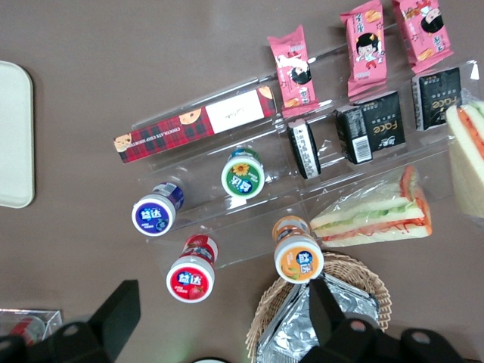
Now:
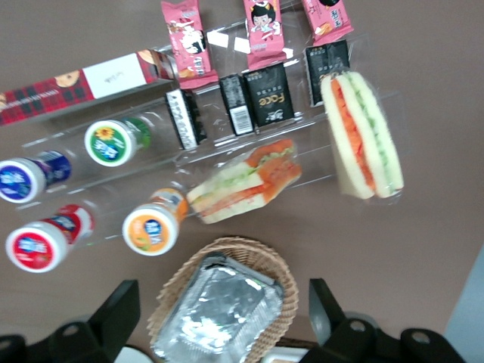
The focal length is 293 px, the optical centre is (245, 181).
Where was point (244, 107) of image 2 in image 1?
[365, 137]
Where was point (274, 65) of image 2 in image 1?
[388, 95]
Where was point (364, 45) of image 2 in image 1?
[452, 64]
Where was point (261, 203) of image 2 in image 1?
[423, 235]
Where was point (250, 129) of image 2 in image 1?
[370, 157]
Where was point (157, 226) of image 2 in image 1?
[308, 256]
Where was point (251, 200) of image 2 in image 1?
[408, 230]
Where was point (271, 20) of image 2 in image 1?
[375, 49]
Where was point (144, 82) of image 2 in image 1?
[262, 116]
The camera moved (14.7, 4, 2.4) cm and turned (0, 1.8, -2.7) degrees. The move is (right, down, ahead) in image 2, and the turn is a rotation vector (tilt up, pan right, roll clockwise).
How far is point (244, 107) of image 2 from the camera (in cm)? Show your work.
In image 1: (365, 137)
Lens distortion: small
Corrected for the turn = (365, 137) rotated by (0, -1.8, 2.7) degrees = (356, 143)
Shift in x = 356 - 244 = 112 px
Pixels from centre = 356 - 245 = 111 px
Depth = (focal length · move right - pixels from centre · move ahead) / shift = (293 · 14.7 - 111 · 2.4) / 112 = (4307.1 - 266.4) / 112 = 4040.7 / 112 = 36.1 cm
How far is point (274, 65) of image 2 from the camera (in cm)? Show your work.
In image 1: (388, 95)
Lens distortion: small
Corrected for the turn = (388, 95) rotated by (0, -1.8, 2.7) degrees = (381, 103)
Shift in x = 381 - 274 = 107 px
Pixels from centre = 381 - 245 = 136 px
Depth = (focal length · move right - pixels from centre · move ahead) / shift = (293 · 14.7 - 136 · 2.4) / 107 = (4307.1 - 326.4) / 107 = 3980.7 / 107 = 37.2 cm
